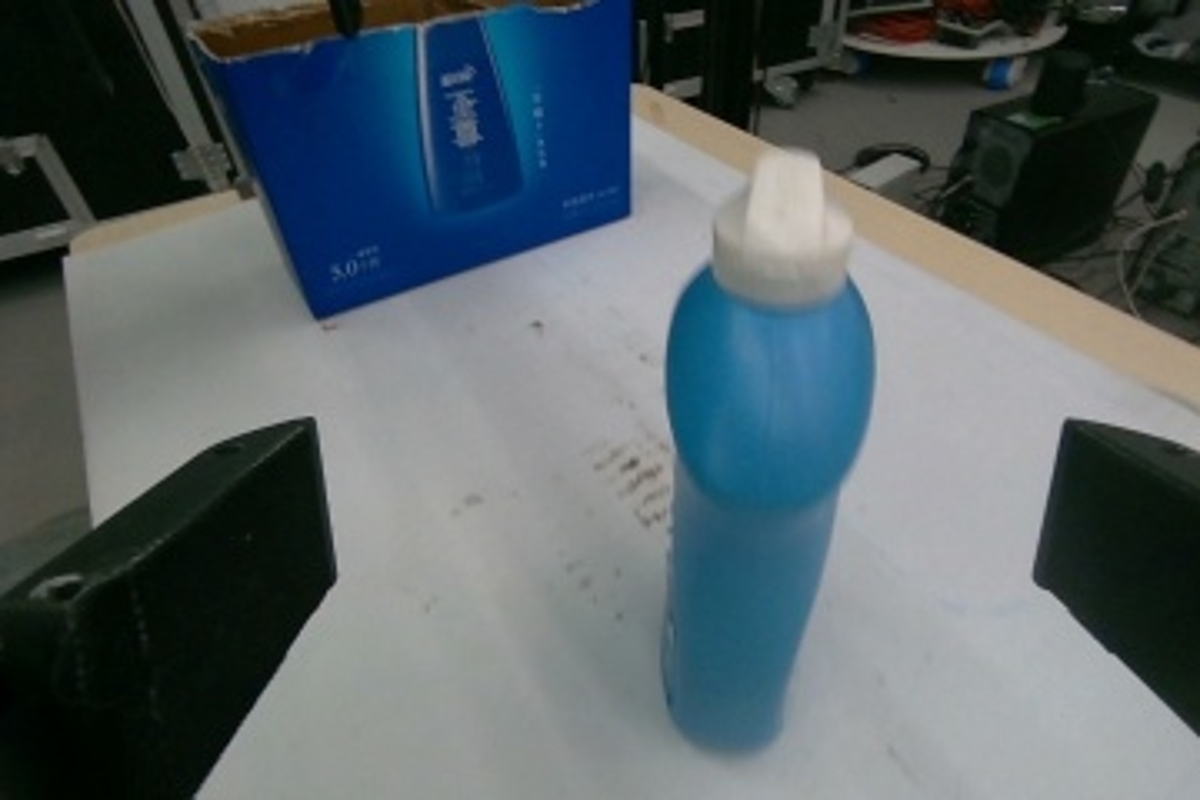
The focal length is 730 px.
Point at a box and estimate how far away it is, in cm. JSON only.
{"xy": [431, 135], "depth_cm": 44.3}
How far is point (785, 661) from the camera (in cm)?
21.9
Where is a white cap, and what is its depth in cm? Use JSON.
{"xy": [781, 228], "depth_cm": 14.4}
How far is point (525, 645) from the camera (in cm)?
29.6
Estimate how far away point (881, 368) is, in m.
0.418
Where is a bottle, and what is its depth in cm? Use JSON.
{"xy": [771, 358], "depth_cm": 15.1}
